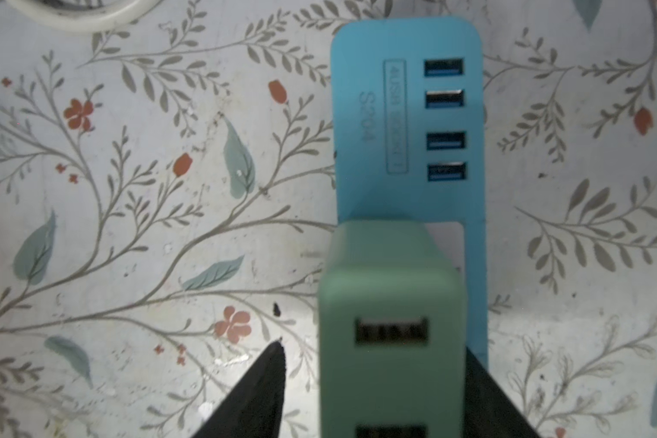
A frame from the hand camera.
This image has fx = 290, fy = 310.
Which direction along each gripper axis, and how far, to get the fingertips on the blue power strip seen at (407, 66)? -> 1.1 cm right, 8.0 cm up, 4.0 cm forward
